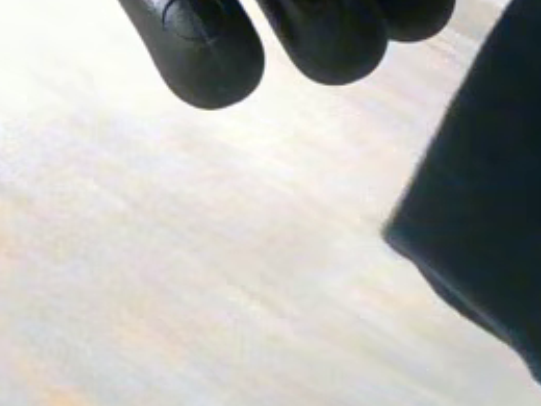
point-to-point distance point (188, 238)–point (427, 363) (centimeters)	18.5
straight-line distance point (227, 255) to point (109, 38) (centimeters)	19.7
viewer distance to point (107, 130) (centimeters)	62.9
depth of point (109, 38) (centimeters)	64.6
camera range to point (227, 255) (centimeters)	58.1
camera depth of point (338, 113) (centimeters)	58.0
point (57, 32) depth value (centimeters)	65.9
